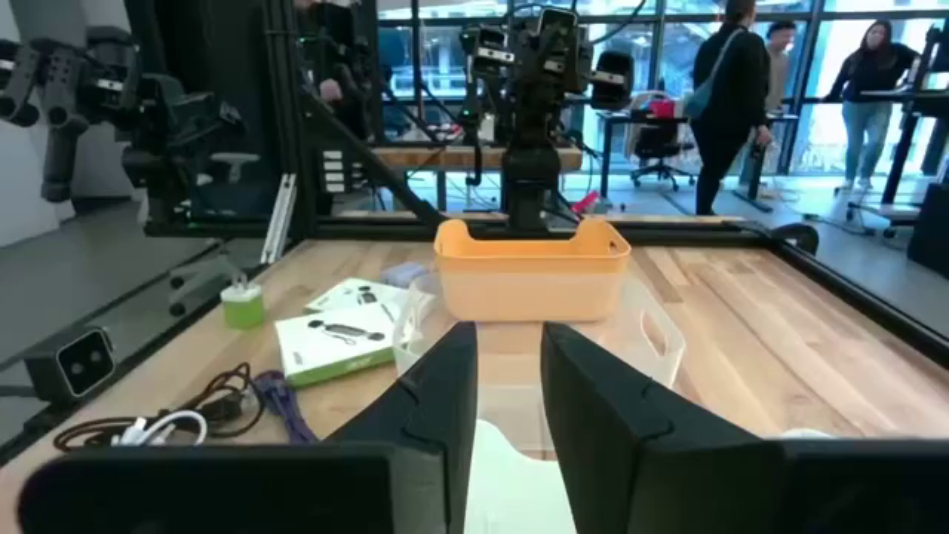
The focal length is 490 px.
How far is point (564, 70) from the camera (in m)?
0.521
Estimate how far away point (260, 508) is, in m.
0.034
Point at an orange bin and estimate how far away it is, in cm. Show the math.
Position in the image: (512, 281)
Endpoints: (438, 271), (626, 269)
Apparent span = √((626 − 438)² + (271 − 269)²) = 188 px
True span ≈ 18.6 cm
Depth = focal length × true span ÷ apparent span = 490 × 18.6 ÷ 188 = 48.5 cm
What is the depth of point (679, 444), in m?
0.058
